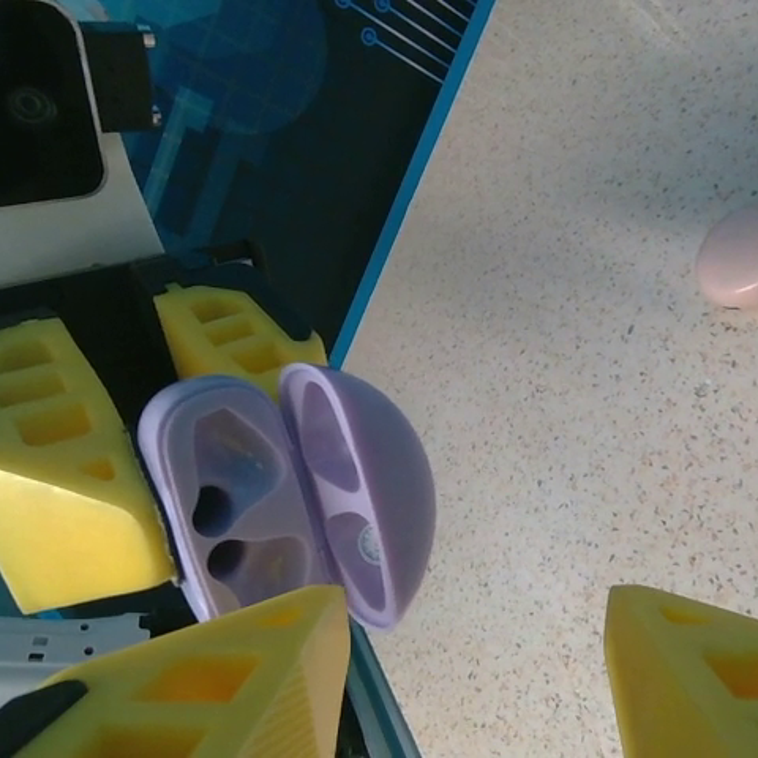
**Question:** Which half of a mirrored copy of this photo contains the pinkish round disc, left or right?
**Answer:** left

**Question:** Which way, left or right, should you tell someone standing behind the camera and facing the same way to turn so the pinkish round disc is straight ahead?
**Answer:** right

